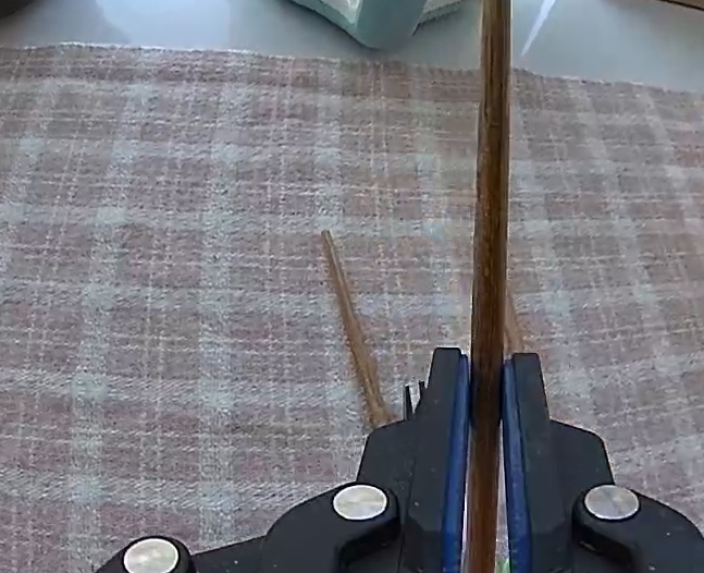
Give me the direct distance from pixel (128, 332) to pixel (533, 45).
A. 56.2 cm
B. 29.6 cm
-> B. 29.6 cm
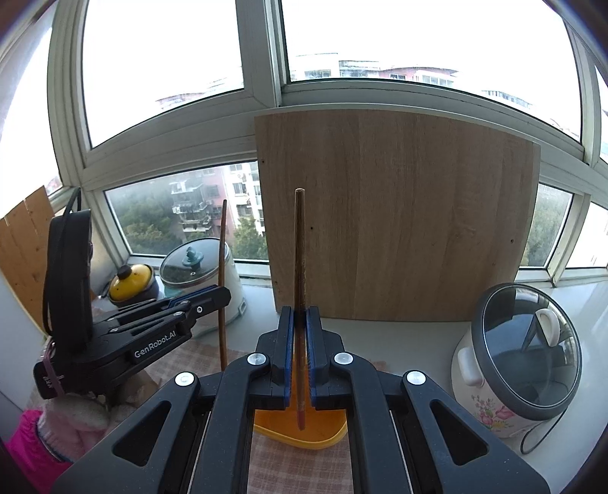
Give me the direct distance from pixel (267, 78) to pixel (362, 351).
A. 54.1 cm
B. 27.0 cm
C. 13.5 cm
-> A. 54.1 cm
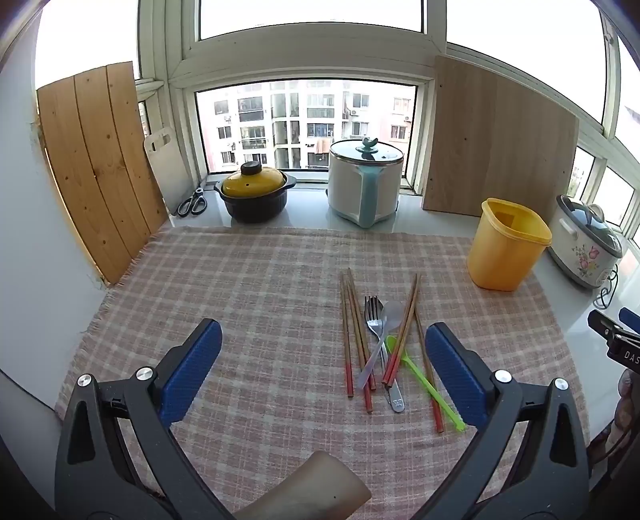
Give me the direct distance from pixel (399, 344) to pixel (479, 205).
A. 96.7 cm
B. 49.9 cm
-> B. 49.9 cm
